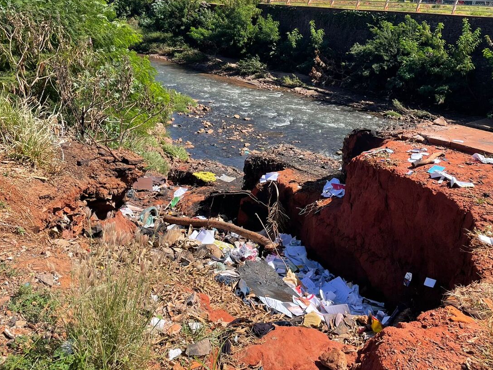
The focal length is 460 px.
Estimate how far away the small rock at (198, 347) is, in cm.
363.1
